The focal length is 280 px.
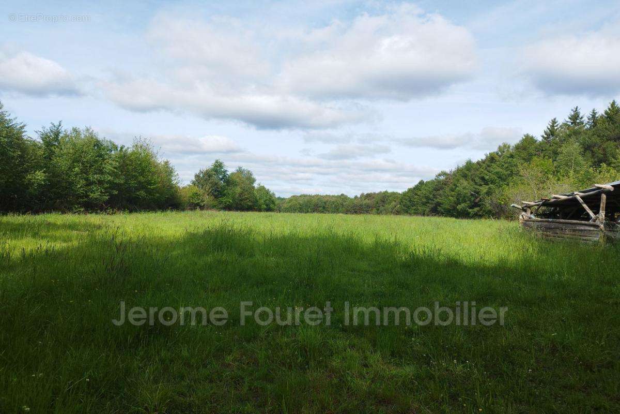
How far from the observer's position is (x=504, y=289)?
15.8 feet

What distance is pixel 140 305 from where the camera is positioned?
140 inches

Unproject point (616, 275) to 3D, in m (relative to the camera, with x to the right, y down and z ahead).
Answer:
(5.95, 1.33, 5.38)

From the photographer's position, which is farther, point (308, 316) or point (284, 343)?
point (308, 316)

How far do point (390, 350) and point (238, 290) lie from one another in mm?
2542

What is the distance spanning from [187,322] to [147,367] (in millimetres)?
834

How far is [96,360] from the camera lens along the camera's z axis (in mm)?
2430

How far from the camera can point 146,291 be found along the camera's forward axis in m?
4.05

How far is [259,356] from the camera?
2.85 m

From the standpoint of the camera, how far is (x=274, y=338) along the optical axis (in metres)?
3.26

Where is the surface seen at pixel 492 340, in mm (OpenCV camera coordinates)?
(2143, 1565, 3266)

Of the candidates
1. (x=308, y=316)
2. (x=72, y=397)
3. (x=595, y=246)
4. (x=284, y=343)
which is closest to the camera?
(x=72, y=397)

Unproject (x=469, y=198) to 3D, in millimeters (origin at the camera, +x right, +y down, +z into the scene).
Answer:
(33992, -1812, 59000)

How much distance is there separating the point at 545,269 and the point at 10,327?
28.5ft

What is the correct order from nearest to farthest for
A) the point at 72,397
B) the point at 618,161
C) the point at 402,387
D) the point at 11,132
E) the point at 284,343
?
the point at 72,397 < the point at 402,387 < the point at 284,343 < the point at 11,132 < the point at 618,161

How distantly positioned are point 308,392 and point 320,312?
1.54 metres

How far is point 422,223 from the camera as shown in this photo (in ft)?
56.0

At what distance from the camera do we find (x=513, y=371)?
2.76 m

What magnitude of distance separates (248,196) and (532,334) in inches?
2825

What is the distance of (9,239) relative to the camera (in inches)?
262

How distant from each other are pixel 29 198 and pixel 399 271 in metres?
32.0

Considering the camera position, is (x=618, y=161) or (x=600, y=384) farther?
(x=618, y=161)

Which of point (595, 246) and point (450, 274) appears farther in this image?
point (595, 246)
